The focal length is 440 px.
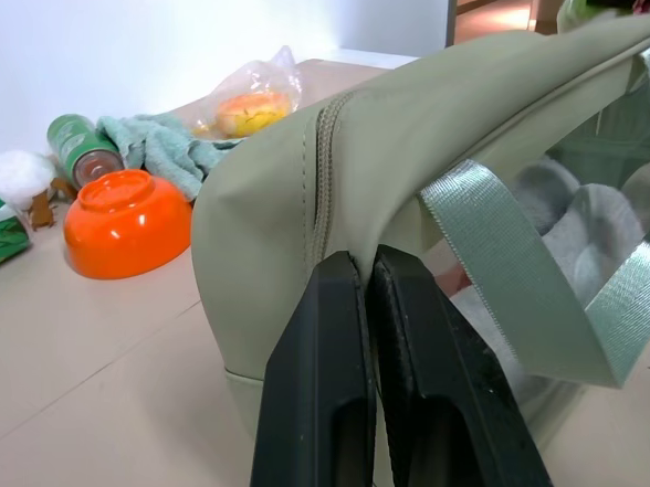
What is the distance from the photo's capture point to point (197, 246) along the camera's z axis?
0.131 m

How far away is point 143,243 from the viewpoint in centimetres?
34.2

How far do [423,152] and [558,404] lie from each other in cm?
17.3

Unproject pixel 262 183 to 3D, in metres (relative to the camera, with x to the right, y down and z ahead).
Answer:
(-0.017, -0.016, 0.119)

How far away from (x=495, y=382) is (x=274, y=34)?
803 mm

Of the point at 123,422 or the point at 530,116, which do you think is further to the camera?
the point at 123,422

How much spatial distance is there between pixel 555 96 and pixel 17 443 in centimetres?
28.6

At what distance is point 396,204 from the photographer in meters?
0.097

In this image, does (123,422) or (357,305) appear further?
(123,422)

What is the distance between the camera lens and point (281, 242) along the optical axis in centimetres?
12.3

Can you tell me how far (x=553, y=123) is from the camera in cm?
12.3

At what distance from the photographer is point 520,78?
114 millimetres

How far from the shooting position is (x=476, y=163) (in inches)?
4.20

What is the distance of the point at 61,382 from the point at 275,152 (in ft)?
0.737

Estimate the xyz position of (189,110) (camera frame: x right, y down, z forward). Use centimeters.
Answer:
(-19.5, -19.2, 63.1)

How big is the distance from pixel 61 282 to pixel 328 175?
0.316 meters

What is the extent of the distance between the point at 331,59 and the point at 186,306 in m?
0.680

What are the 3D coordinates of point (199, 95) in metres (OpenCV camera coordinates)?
(-0.196, -0.233, 0.685)

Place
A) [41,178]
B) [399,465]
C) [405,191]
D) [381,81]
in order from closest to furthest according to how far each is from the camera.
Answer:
[399,465]
[405,191]
[381,81]
[41,178]

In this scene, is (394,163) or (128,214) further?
(128,214)

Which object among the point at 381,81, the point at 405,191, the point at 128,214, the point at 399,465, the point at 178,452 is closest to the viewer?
the point at 399,465

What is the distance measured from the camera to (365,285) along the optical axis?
3.57 inches

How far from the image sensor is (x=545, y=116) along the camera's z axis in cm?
12.1
